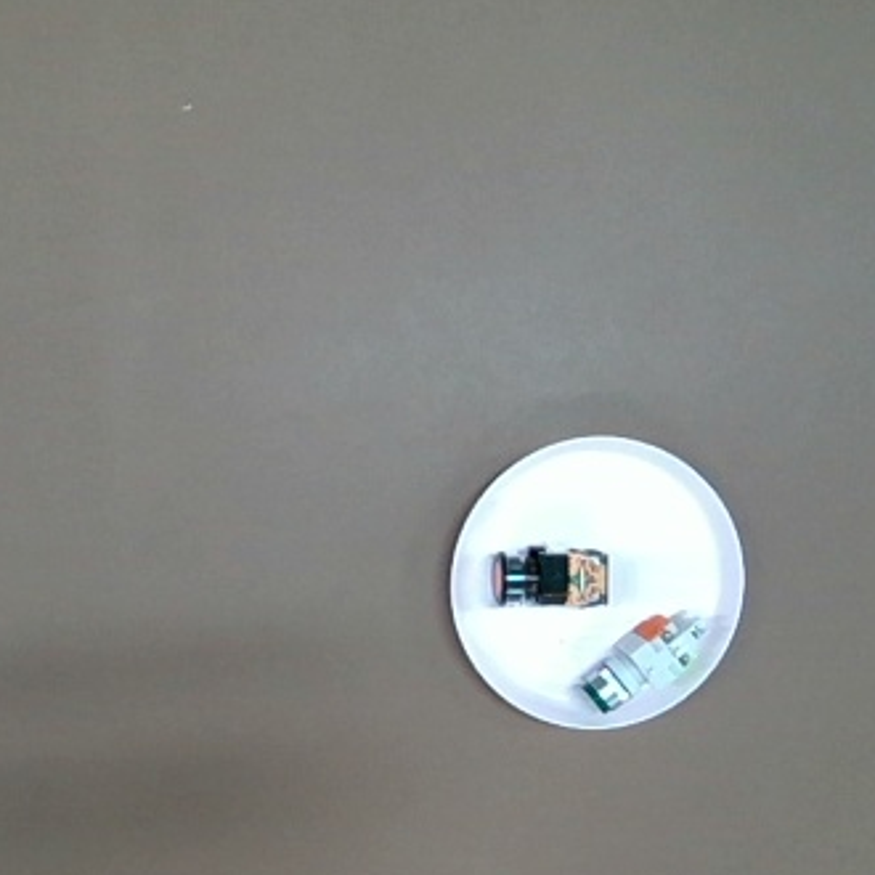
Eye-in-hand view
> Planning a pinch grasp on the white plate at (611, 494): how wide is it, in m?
about 0.185 m
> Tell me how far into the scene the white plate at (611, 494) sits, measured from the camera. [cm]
about 64.8 cm
